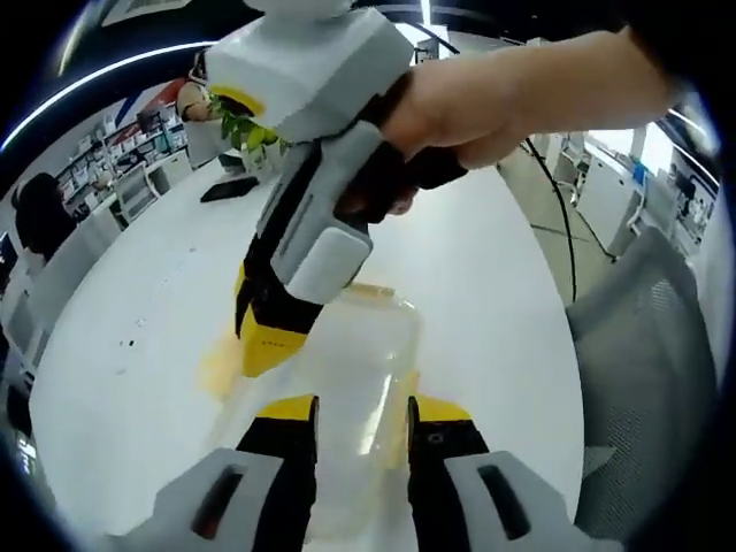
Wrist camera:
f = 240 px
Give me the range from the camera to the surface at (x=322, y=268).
Roughly 87 millimeters
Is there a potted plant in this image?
Yep
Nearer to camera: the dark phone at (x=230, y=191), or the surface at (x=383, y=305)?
The surface at (x=383, y=305)
